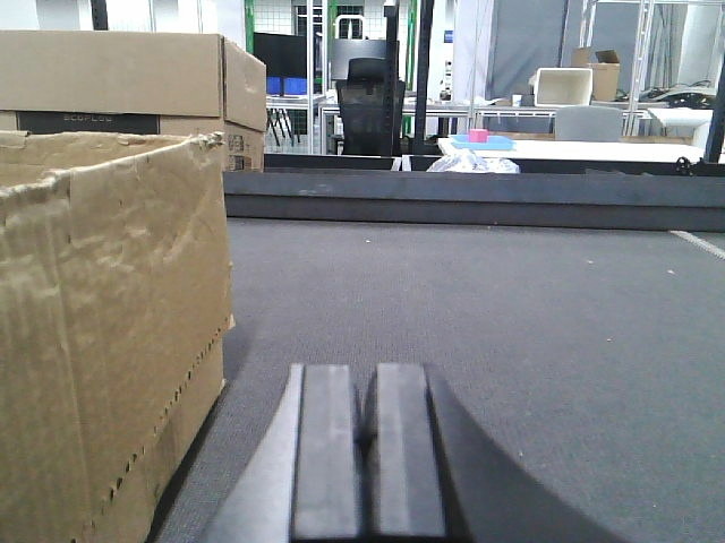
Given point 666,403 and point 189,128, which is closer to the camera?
point 666,403

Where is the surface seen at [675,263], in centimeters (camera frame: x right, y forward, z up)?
(41.2, 75.0, -1.2)

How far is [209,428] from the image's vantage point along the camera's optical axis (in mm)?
392

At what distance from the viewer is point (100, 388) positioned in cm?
22.8

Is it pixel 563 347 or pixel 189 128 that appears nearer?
pixel 563 347

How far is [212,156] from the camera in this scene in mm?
375

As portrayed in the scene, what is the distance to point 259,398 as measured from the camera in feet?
1.402

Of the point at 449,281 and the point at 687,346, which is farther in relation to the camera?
the point at 449,281

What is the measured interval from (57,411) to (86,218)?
0.232 ft

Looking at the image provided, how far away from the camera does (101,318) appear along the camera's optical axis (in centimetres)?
22.7

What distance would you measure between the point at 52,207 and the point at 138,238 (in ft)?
0.239

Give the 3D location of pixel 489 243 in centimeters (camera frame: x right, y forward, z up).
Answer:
(18.4, 81.9, 1.4)

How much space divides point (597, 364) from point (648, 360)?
1.94 inches

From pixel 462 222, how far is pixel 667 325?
407 millimetres

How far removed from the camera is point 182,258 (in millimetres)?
324

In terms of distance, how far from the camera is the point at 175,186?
310 millimetres

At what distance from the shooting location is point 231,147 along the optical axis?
38.68 inches
